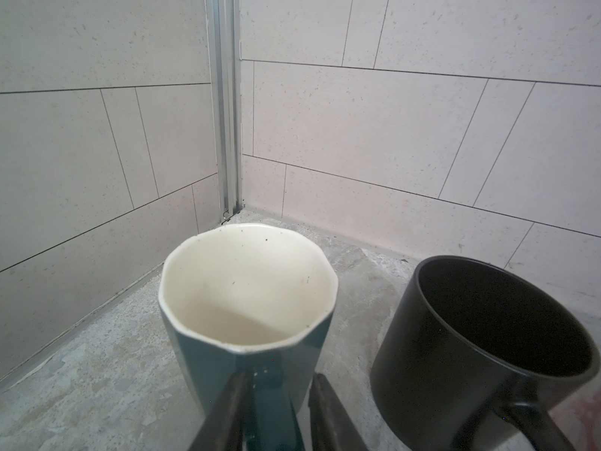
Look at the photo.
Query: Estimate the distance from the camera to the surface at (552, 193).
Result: The surface at (552, 193) lies at roughly 297 millimetres from the camera.
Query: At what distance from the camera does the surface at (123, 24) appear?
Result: The camera depth at the surface at (123, 24) is 241 millimetres.
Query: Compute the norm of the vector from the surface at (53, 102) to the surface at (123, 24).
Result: The vector from the surface at (53, 102) to the surface at (123, 24) has a length of 102 millimetres.
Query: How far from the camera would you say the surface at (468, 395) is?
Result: From the viewpoint of this photo, the surface at (468, 395) is 127 millimetres away.
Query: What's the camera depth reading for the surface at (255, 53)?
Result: From the viewpoint of this photo, the surface at (255, 53) is 352 millimetres away.
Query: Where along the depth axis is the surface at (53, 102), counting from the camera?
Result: The distance from the camera to the surface at (53, 102) is 201 millimetres.
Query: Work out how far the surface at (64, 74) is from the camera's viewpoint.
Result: The distance from the camera to the surface at (64, 74) is 206 millimetres.
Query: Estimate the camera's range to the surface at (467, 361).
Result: The range from the camera to the surface at (467, 361) is 122 millimetres.
